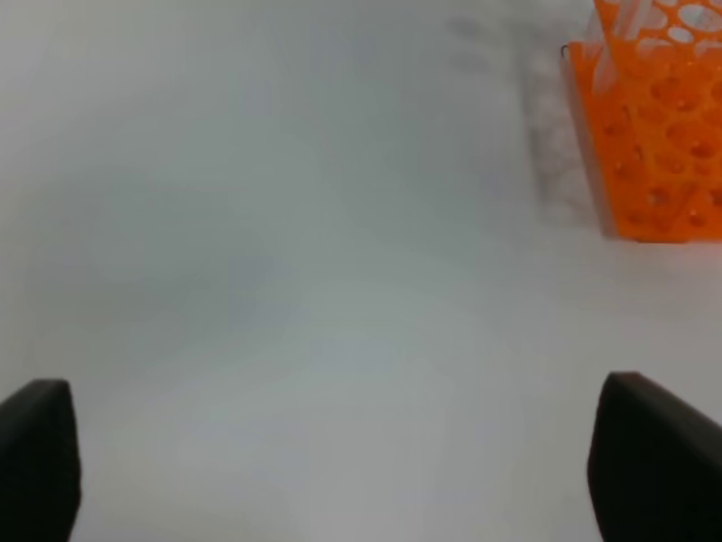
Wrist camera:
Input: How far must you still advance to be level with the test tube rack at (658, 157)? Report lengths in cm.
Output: 33.7
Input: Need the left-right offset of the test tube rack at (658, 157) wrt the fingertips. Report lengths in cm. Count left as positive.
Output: -19.6
